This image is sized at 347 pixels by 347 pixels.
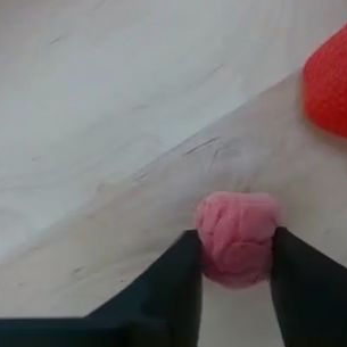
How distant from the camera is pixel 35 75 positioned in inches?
5.00

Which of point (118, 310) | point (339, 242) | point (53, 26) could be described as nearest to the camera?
point (118, 310)

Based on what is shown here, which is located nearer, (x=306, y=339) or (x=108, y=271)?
(x=306, y=339)

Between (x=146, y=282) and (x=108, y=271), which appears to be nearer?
(x=146, y=282)

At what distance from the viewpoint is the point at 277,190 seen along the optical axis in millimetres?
112

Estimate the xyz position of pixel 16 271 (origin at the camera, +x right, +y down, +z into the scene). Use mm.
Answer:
(-50, 32, 121)

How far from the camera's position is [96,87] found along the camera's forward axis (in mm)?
123

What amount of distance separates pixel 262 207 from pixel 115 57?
6.8 cm

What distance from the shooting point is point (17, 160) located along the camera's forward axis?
125 millimetres

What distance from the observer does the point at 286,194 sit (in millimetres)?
111

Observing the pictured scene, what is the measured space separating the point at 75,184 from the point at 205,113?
4.8 centimetres

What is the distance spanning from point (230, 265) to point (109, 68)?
74 millimetres

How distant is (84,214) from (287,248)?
0.065 metres

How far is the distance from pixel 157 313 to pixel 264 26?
9.6 cm

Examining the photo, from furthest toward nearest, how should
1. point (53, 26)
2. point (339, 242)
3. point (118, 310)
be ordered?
point (53, 26), point (339, 242), point (118, 310)

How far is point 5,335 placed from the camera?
0.036 m

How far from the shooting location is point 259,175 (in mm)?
113

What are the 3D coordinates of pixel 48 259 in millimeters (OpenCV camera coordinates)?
(-40, 28, 120)

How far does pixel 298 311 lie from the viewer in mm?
77

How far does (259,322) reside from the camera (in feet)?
0.356

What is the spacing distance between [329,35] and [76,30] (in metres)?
0.083

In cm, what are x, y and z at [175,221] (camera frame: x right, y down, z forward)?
(0.1, 1.5, 11.5)

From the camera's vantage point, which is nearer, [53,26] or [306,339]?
[306,339]
